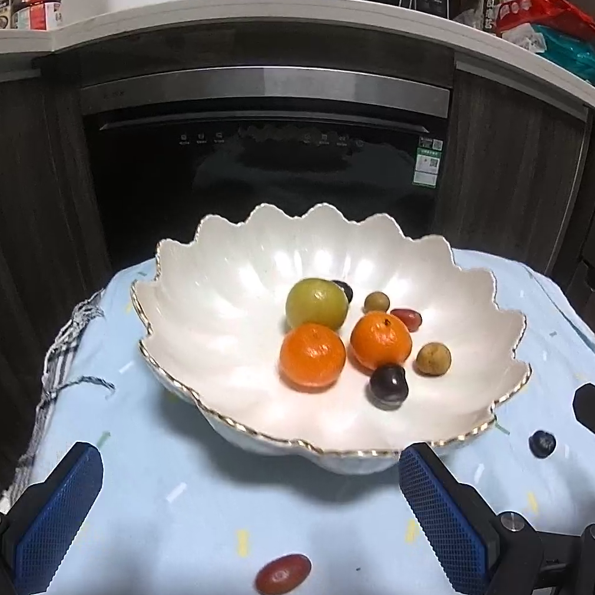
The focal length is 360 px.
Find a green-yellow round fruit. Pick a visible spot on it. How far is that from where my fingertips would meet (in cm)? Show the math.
Where the fingertips would meet: pixel (248, 436), depth ≈ 13.1 cm
Green-yellow round fruit: pixel (317, 303), depth ≈ 25.6 cm
Forward = object depth - fingertip depth = 25.6 - 13.1 = 12.5 cm
Right of the fingertips ≈ 4.9 cm
Down from the fingertips ≈ -6.4 cm
Straight-line distance = √(forward² + right² + down²) = √(12.5² + 4.9² + (-6.4)²) = 14.9 cm
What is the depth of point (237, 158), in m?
0.51
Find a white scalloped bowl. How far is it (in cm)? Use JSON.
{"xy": [196, 296], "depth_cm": 28.9}
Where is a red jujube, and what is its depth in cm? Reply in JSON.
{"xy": [283, 574], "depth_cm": 14.7}
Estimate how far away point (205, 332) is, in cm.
27.8
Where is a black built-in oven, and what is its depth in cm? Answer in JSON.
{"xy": [264, 160], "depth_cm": 50.9}
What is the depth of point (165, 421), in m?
0.23
